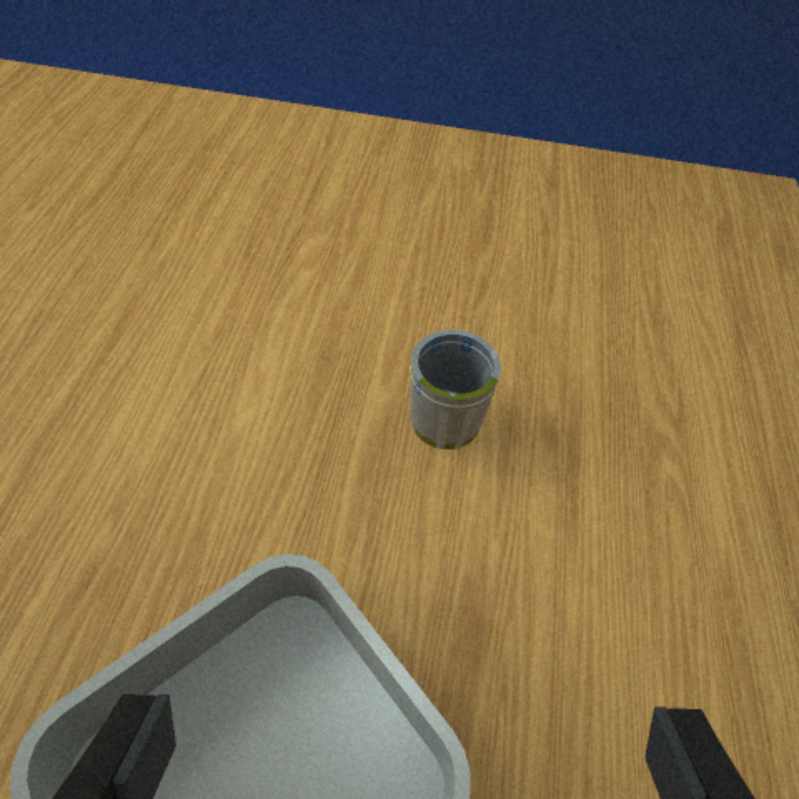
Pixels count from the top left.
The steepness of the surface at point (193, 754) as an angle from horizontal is 0°.
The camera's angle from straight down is 36°.
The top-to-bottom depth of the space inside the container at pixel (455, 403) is 5.4 centimeters.
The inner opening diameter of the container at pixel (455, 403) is 4.6 centimeters.
